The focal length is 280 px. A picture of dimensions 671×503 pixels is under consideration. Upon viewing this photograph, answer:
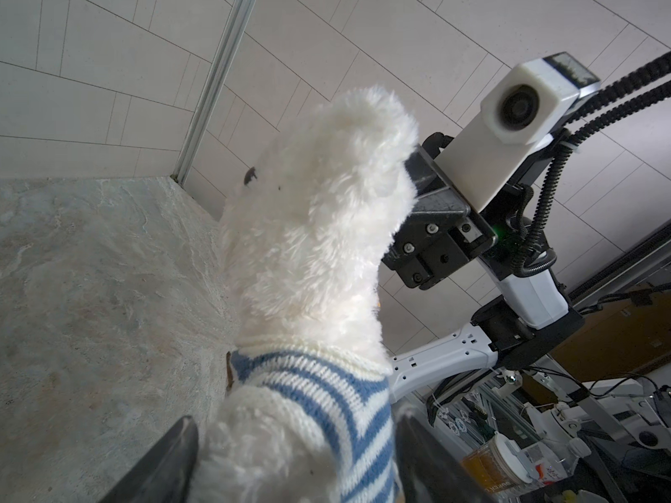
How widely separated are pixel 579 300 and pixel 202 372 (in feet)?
2.58

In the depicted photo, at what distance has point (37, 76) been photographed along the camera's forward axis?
444mm

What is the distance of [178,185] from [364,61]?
2.004 ft

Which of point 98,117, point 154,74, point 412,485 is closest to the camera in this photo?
point 412,485

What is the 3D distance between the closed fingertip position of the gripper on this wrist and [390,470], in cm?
4.8

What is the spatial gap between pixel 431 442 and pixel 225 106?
922 mm

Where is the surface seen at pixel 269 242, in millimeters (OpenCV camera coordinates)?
(-28, -3, 111)

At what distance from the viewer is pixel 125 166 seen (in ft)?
2.28

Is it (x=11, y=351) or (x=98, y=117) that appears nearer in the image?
(x=11, y=351)

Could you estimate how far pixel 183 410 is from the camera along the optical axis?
39.3 cm

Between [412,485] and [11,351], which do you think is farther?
[11,351]

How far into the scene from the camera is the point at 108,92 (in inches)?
22.12

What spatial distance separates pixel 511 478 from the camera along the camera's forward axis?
0.63m

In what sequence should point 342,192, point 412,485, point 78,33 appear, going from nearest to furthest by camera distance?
point 412,485 → point 342,192 → point 78,33

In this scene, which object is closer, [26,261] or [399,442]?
[399,442]

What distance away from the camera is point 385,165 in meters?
0.11

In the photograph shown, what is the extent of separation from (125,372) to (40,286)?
0.618ft

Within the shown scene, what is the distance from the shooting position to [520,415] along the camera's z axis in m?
1.12

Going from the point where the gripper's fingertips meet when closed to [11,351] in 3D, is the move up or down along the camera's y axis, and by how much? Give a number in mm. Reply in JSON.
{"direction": "down", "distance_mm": 64}

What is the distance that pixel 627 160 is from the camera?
0.64 m

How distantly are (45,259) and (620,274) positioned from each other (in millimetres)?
1074

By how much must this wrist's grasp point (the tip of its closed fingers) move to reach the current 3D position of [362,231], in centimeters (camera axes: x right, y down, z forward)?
(2.5, -6.3, 3.0)

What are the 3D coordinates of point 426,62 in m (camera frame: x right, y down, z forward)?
(0.191, -0.387, 0.680)

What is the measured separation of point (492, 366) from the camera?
0.50 metres

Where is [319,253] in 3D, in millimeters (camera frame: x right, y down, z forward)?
(-7, 1, 112)

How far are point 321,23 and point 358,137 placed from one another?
76.6 cm

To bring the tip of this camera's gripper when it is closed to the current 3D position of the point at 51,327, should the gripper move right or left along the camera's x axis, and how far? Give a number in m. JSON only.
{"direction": "left", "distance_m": 0.399}
